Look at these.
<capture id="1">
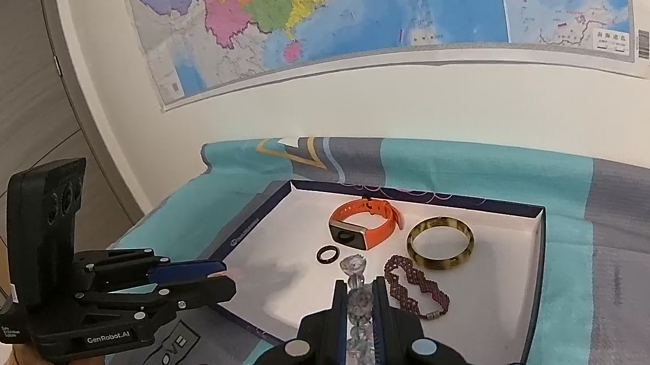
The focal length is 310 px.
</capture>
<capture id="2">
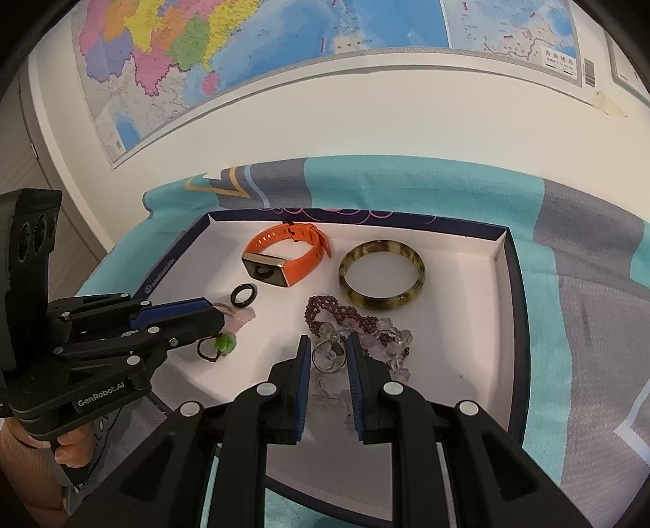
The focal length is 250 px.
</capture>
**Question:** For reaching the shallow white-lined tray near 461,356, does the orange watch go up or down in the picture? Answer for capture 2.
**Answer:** down

